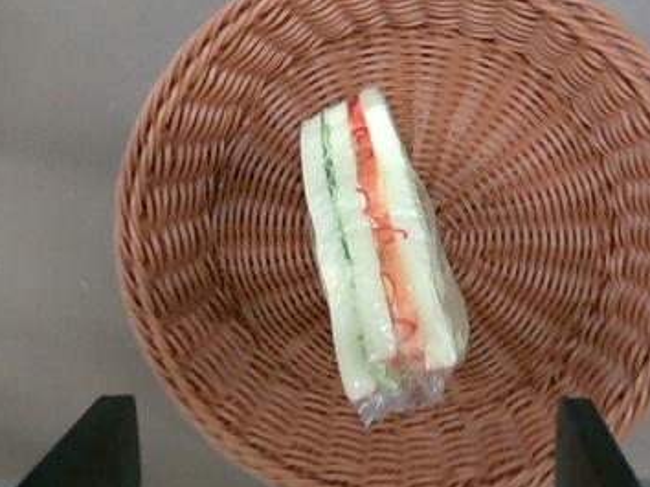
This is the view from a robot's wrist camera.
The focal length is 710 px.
Query: Horizontally in the photo, is the path from the sandwich to the basket at column 621, row 162 to the right or to the left?
Result: right
Query: which way vertically in the image should the gripper go to back away from the basket at column 621, row 162, down or up?
Result: down
Query: In the picture, does the path from the sandwich to the basket at column 621, row 162 go down or up?
Result: up
